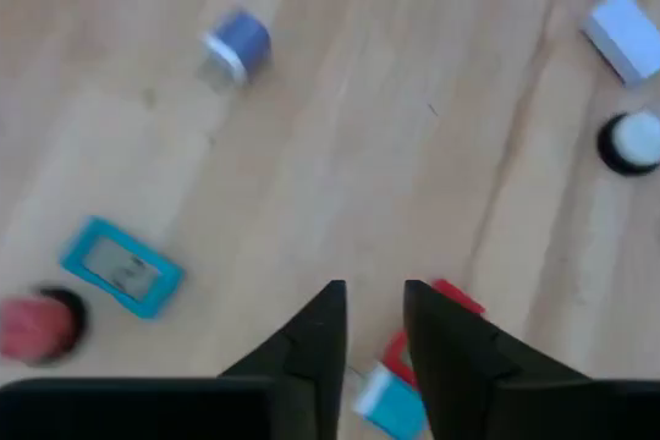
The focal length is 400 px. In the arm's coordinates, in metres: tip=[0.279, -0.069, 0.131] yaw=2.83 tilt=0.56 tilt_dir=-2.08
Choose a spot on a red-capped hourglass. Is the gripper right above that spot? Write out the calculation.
Red-capped hourglass: at (33, 329)
Spot straight below the gripper: (325, 300)
Offset right in the picture ≈ -0.156 m
Offset up in the picture ≈ -0.017 m
Picture right, in the arm's axes = (cos(yaw), sin(yaw)) = (cos(2.83), sin(2.83)) = (-0.952, 0.307)
Picture up, in the arm's axes = (-sin(yaw), cos(yaw)) = (-0.307, -0.952)
Move = offset right × picture right + offset up × picture up = -0.156 × (-0.952, 0.307) + (-0.017) × (-0.307, -0.952) = (0.154, -0.032) m
Target = tip + move = (0.279, -0.069) + (0.154, -0.032) = (0.433, -0.101) m
Length of the move = √(0.154² + (-0.032)²) = 0.157 m
Lined up (within 0.02 m)? 0.157 ≥ 0.02, so no
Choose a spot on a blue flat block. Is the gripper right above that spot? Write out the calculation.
Blue flat block: at (120, 265)
Spot straight below the gripper: (325, 300)
Offset right in the picture ≈ -0.122 m
Offset up in the picture ≈ 0.019 m
Picture right, in the arm's axes = (cos(yaw), sin(yaw)) = (cos(2.83), sin(2.83)) = (-0.952, 0.307)
Picture up, in the arm's axes = (-sin(yaw), cos(yaw)) = (-0.307, -0.952)
Move = offset right × picture right + offset up × picture up = -0.122 × (-0.952, 0.307) + 0.019 × (-0.307, -0.952) = (0.110, -0.056) m
Target = tip + move = (0.279, -0.069) + (0.110, -0.056) = (0.389, -0.125) m
Length of the move = √(0.110² + (-0.056)²) = 0.123 m
Lined up (within 0.02 m)? 0.123 ≥ 0.02, so no
